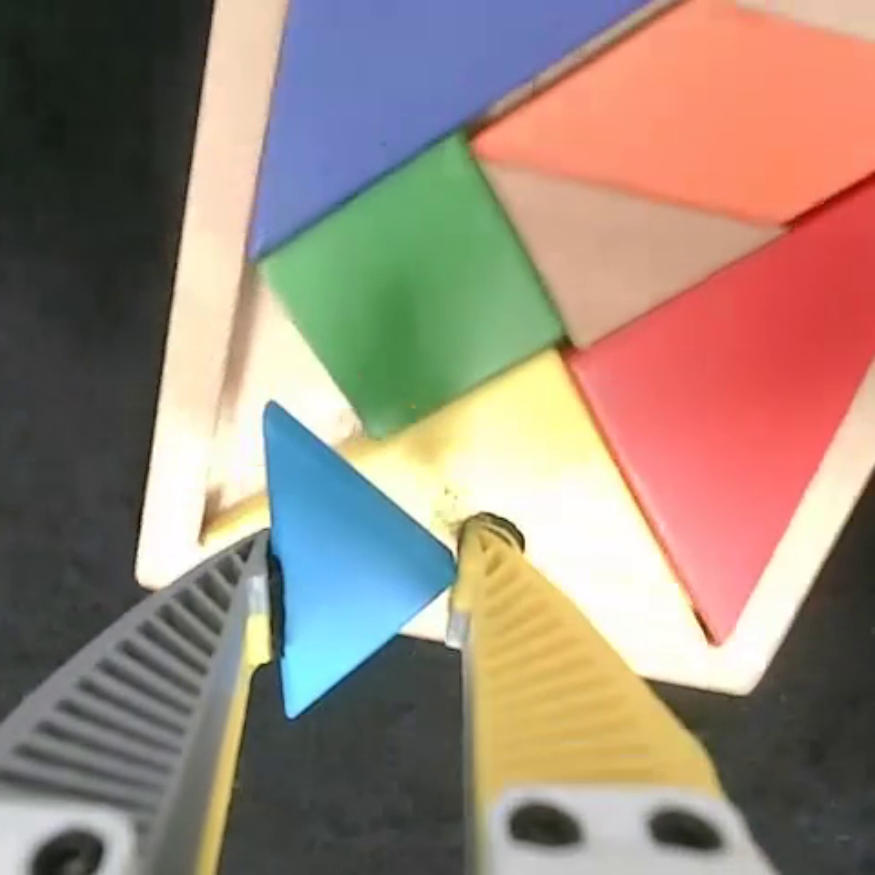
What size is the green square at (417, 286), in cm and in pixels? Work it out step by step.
Real size ≈ 3.5 cm
Opposite edges: (312, 347), (512, 233)
Size in the image = sqrt((512 - 312)^2 + (347 - 233)^2) = 230 px
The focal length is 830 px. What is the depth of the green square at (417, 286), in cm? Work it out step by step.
Depth = focal length * real size / size in the image = 830 * 3.5 / 230 = 12.6 cm
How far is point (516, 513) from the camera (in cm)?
14.5
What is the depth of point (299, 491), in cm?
11.4
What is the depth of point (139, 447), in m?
0.141
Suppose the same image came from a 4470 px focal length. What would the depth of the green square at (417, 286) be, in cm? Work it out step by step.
Depth = focal length * real size / size in the image = 4470 * 3.5 / 230 = 68.0 cm
